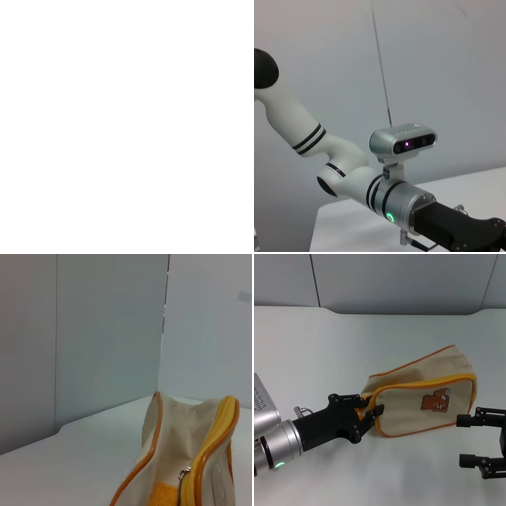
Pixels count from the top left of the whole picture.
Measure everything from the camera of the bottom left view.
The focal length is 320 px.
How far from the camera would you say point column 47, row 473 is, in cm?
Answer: ~40 centimetres
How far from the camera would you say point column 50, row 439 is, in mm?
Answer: ~515 millimetres
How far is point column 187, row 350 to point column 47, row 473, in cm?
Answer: ~58 centimetres
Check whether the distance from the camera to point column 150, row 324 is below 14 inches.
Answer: No
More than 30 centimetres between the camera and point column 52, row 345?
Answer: Yes
